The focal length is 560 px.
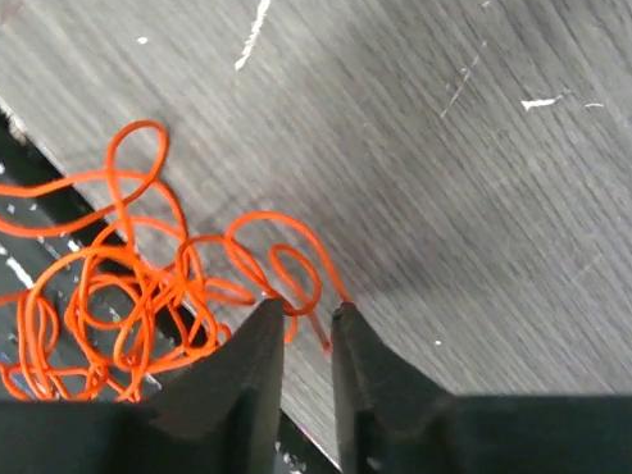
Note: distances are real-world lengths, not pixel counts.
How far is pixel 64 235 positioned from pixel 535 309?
0.141 meters

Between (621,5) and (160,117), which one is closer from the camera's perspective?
(621,5)

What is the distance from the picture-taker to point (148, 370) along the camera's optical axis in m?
0.181

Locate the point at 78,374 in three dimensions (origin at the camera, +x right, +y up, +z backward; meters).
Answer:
(-0.082, -0.048, -0.189)

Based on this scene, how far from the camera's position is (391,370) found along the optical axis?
9.4 cm

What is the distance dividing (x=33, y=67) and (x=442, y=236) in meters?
0.119

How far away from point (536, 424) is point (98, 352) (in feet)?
0.581

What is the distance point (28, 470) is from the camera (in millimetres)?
31

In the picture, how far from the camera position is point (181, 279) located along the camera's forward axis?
0.166 meters

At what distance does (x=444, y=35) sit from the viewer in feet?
0.419

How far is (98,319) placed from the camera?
0.590 feet

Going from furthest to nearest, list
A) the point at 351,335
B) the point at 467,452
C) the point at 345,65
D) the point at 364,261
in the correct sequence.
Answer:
the point at 364,261, the point at 345,65, the point at 351,335, the point at 467,452

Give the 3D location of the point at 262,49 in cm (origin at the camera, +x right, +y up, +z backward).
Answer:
(-1.3, 4.6, -13.7)

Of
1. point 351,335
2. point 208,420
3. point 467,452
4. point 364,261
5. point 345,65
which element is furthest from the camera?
point 364,261

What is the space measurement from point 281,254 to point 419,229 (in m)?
0.040

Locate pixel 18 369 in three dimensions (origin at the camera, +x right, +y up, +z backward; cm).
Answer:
(-10.4, -4.7, -19.2)

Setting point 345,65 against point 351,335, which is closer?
point 351,335

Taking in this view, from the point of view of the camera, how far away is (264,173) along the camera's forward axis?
15.0cm

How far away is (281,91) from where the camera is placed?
140 mm

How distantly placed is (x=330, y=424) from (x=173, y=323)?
61 mm

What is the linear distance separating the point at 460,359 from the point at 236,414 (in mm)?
105

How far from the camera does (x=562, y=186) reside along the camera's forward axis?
0.137 meters

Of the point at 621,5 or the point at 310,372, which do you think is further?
the point at 310,372
